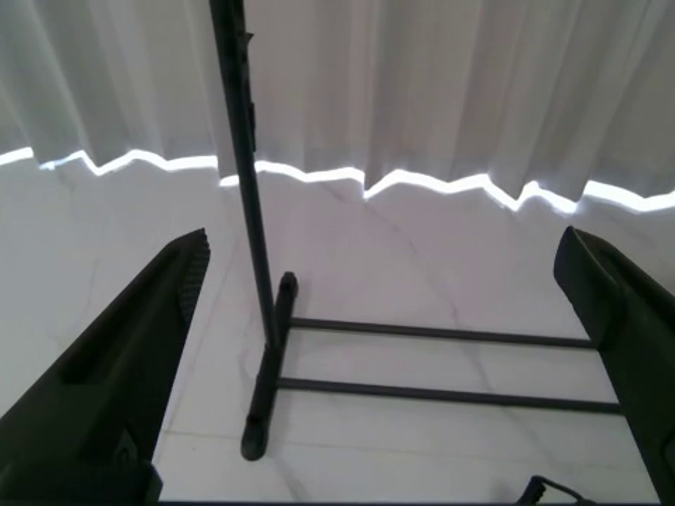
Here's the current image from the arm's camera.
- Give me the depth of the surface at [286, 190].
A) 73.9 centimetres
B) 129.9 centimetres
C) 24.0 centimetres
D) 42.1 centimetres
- B) 129.9 centimetres
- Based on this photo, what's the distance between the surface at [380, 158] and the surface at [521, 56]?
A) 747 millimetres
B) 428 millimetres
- B) 428 millimetres
